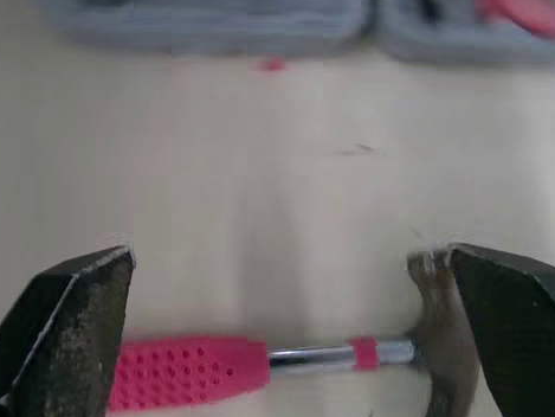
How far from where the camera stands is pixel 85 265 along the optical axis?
7.5 cm

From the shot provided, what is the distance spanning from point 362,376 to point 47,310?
0.425ft

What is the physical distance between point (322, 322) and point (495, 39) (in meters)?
0.136

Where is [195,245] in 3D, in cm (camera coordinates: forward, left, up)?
(16.2, 2.9, -1.3)

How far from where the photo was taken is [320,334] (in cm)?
16.5

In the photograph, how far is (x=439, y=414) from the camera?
0.167m

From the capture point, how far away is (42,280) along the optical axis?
67 millimetres

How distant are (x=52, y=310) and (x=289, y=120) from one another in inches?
5.26

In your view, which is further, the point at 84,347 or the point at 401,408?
the point at 401,408

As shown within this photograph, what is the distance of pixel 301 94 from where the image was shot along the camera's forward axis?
0.185m

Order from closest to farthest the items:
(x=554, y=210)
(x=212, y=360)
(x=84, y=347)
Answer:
1. (x=84, y=347)
2. (x=212, y=360)
3. (x=554, y=210)

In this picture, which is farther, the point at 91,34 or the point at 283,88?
the point at 283,88

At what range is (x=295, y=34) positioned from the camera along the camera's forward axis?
0.572 ft

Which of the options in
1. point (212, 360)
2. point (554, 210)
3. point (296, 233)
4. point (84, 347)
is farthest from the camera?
point (554, 210)

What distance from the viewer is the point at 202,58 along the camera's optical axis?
0.177m

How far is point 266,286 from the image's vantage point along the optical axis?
0.540ft

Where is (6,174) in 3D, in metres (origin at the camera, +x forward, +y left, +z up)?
(0.151, 0.092, 0.012)

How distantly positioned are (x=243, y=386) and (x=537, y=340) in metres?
0.101

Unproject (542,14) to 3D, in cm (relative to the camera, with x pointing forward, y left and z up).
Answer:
(20.4, -11.1, 8.1)

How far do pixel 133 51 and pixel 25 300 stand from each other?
12.8 centimetres

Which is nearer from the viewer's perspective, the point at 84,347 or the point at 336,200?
the point at 84,347

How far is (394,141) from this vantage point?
190 mm
